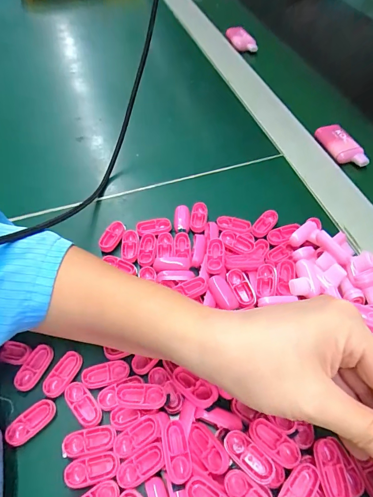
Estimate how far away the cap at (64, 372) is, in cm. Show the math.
Edges: (78, 353), (45, 396)
Physical size ≈ 4.0 cm
Size in the image = √((78 − 45)² + (396 − 353)²) = 54 px
Focal length ≈ 340 px
Distance from the camera = focal length × physical size ÷ size in the image = 340 × 4.0 ÷ 54 = 25.2 cm
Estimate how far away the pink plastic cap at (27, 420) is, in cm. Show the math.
Edges: (7, 443), (54, 402)
Physical size ≈ 4.3 cm
Size in the image = √((54 − 7)² + (443 − 402)²) = 62 px
Distance from the camera = focal length × physical size ÷ size in the image = 340 × 4.3 ÷ 62 = 23.6 cm
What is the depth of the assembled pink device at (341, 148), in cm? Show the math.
Edges: (321, 126), (361, 167)
Physical size ≈ 6.9 cm
Size in the image = √((361 − 321)² + (167 − 126)²) = 57 px
Distance from the camera = focal length × physical size ÷ size in the image = 340 × 6.9 ÷ 57 = 41.2 cm
